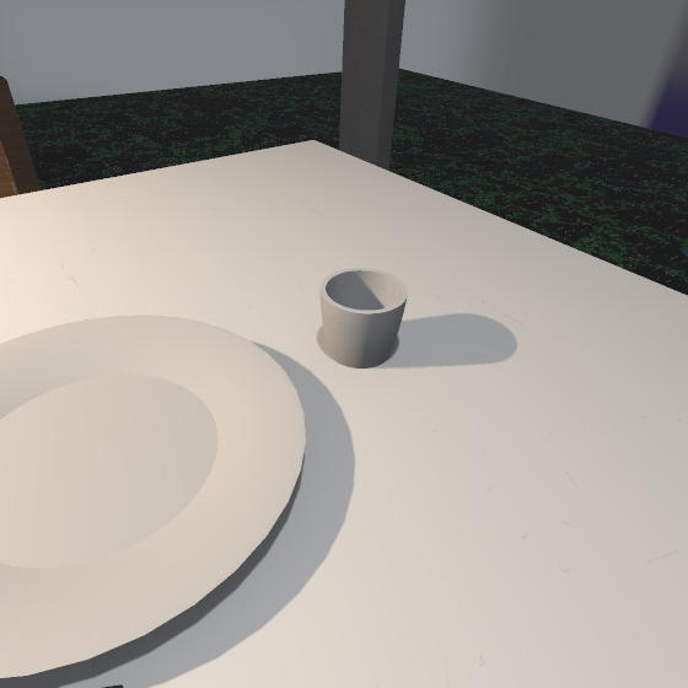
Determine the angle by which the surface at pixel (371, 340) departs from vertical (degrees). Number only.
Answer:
7
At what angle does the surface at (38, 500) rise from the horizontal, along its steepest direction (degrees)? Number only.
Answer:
0
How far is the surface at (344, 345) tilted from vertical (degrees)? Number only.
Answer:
8
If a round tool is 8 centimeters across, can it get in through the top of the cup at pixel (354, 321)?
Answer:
Nope
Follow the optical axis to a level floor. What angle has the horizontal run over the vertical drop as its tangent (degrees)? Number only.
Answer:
53
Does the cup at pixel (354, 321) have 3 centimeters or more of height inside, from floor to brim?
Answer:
Yep
